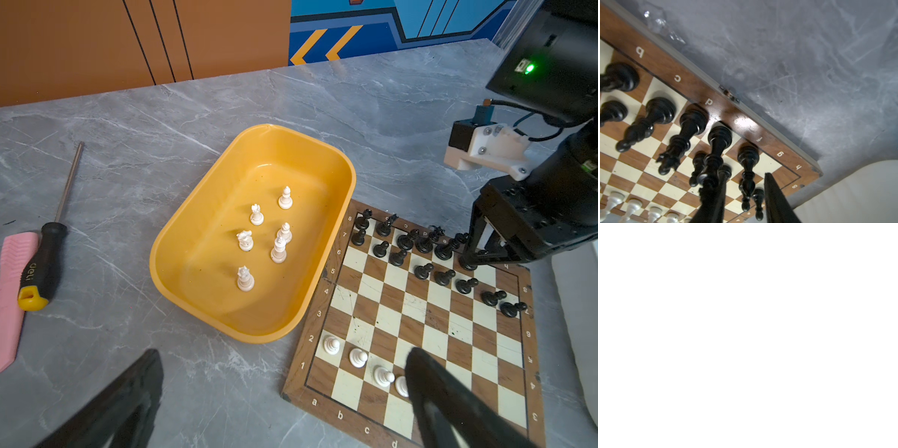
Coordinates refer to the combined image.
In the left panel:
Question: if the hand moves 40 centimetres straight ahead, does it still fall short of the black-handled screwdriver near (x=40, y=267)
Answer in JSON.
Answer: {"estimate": false}

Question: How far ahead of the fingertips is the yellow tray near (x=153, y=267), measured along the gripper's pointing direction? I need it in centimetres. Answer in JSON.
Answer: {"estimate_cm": 13.5}

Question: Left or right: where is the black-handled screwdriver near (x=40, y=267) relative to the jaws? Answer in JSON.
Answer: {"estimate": "left"}

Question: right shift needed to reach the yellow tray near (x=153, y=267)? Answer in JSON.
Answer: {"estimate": false}

